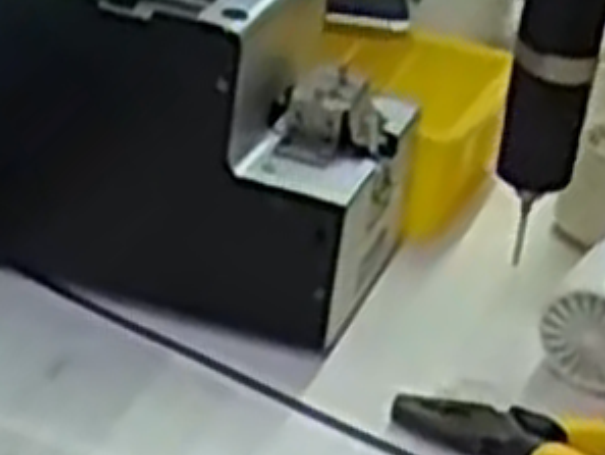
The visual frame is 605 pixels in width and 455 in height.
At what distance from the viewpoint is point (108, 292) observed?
0.74 metres

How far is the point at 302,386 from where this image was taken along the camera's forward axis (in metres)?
0.71

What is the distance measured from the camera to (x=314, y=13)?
755 millimetres

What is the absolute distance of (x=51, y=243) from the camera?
29.17 inches

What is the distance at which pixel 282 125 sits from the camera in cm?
72.2

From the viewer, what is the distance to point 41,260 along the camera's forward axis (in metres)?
0.75

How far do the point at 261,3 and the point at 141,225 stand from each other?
11.4cm

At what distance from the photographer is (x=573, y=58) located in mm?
653

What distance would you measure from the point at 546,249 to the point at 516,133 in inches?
6.20

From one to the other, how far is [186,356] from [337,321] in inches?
2.70

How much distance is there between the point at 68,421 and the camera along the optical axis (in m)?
0.66

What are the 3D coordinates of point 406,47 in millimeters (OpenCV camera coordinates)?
(57, -99, 894)

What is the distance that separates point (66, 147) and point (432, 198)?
190 mm

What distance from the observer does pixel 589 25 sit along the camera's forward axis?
0.65 meters

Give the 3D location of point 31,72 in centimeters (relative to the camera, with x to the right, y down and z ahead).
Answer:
(-11.7, -6.7, 70.4)

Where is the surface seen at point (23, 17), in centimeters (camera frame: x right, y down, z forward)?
(-11.8, -8.9, 69.3)
